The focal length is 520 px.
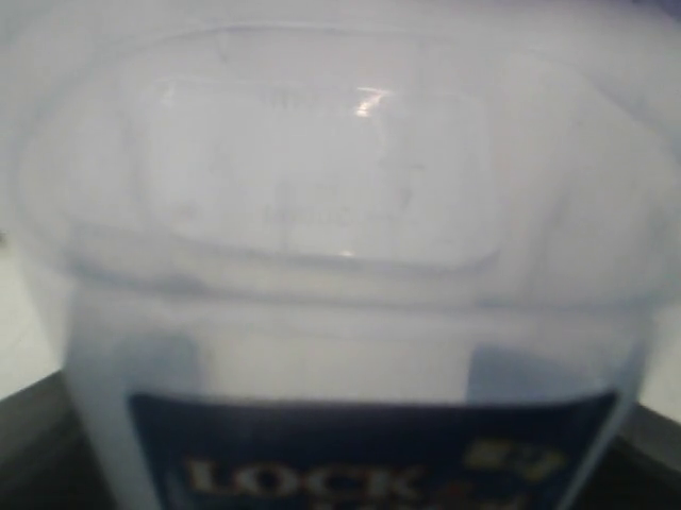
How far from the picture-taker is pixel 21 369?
185mm
